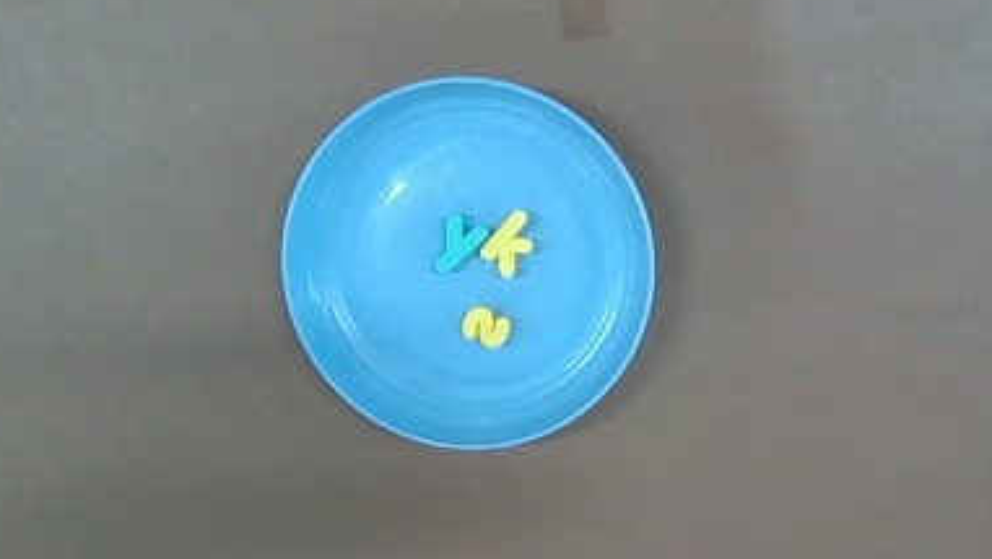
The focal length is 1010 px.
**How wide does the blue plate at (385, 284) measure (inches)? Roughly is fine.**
8 inches

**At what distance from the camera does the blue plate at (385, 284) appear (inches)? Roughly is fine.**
22 inches

